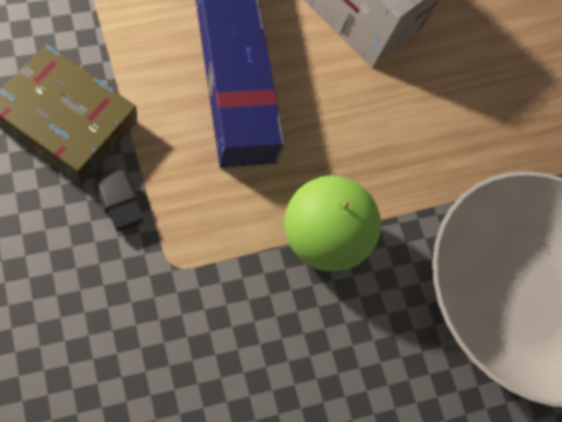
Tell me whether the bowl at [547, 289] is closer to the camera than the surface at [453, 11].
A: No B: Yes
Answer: B
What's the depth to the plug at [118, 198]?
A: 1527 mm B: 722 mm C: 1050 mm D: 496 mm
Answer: D
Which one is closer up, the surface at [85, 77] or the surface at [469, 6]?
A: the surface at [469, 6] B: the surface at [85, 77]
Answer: B
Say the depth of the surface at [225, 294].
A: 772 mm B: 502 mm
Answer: B
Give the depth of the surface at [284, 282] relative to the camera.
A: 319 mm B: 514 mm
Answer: B
